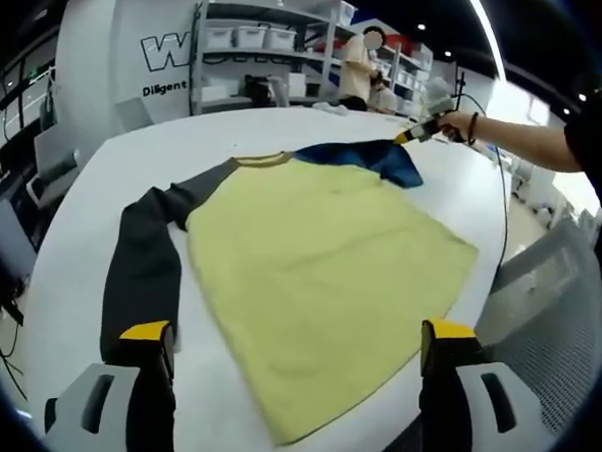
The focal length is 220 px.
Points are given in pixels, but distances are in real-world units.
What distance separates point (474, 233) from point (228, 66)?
2.818 meters

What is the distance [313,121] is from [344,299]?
81.8 centimetres

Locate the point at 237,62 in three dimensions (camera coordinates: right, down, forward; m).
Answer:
(-0.777, -2.006, 2.010)

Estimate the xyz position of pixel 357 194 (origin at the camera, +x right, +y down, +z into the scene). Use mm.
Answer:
(93, -52, 344)

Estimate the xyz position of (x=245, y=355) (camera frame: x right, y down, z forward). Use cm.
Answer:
(-4.3, 10.1, 14.3)

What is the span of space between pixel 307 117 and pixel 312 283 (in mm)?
877

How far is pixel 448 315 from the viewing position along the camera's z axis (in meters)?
0.184

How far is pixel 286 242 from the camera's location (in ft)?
0.812

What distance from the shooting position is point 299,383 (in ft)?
0.427

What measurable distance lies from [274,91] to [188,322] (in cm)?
201.5

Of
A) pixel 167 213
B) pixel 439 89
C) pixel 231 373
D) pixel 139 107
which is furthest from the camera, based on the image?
pixel 139 107

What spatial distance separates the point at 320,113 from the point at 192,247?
3.496 ft

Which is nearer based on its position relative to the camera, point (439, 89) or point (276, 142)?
point (439, 89)

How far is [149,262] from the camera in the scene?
19.6 centimetres

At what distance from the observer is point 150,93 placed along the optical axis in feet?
5.303

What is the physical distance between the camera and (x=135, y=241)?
21.2 cm

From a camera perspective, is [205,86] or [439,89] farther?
[205,86]

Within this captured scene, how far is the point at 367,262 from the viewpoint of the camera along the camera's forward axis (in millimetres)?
236

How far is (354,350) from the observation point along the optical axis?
0.155 m

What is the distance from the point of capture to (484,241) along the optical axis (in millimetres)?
304

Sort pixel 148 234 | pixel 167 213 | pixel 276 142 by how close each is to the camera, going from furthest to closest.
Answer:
pixel 276 142
pixel 167 213
pixel 148 234

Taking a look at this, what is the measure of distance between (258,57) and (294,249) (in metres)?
2.925

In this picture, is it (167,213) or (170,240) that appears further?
(167,213)
